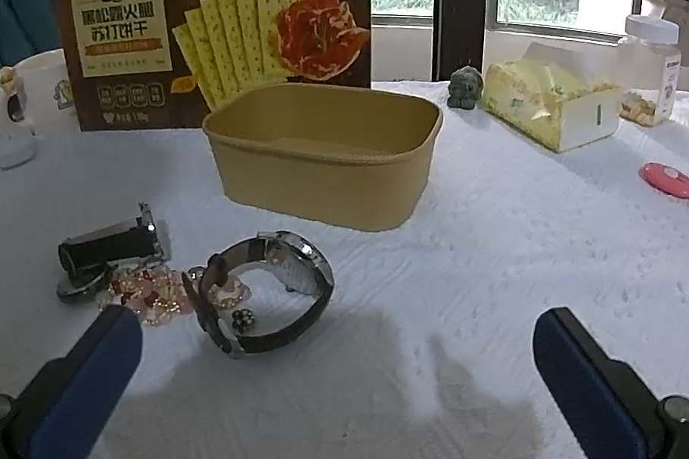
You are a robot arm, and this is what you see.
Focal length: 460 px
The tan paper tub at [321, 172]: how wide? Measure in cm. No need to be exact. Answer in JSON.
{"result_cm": 15}

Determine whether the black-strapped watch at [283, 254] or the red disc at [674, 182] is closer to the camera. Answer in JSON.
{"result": "black-strapped watch"}

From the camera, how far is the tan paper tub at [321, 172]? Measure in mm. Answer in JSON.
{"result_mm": 284}

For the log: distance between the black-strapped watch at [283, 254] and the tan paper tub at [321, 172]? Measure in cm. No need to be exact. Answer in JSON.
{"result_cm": 7}

